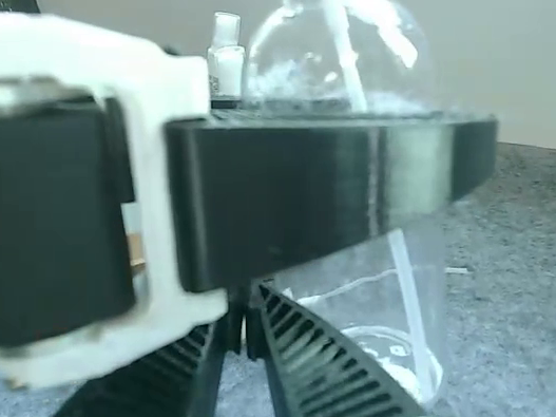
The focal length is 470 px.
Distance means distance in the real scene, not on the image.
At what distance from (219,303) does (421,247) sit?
10.86 inches

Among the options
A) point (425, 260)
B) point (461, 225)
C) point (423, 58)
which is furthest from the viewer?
point (423, 58)

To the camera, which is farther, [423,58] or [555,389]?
[423,58]

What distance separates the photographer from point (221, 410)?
0.24 m

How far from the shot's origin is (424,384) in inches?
9.44

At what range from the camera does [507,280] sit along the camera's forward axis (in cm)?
29.1

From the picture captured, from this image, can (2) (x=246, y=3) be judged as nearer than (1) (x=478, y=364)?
No

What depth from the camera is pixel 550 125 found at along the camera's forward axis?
40.8 cm

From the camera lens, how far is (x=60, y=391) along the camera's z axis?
261 millimetres

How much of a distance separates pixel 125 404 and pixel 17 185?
46mm

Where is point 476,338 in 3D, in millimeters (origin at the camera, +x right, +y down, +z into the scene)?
(107, 70, 259)

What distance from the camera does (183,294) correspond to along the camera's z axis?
0.221 ft

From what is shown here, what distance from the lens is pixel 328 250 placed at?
0.07 metres

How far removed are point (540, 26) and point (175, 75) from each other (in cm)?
40.3

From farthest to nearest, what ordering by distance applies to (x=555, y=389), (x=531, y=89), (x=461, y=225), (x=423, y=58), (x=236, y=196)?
1. (x=423, y=58)
2. (x=531, y=89)
3. (x=461, y=225)
4. (x=555, y=389)
5. (x=236, y=196)

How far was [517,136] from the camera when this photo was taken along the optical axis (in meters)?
0.43

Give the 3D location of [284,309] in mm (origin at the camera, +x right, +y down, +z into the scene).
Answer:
(2, 24, 115)

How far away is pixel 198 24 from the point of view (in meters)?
0.55

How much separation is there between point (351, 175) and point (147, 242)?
0.03 m

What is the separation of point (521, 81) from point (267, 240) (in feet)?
1.35

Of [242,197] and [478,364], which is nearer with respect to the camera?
[242,197]

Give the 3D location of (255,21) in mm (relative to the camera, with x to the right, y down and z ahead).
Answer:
(-24, -200, 505)
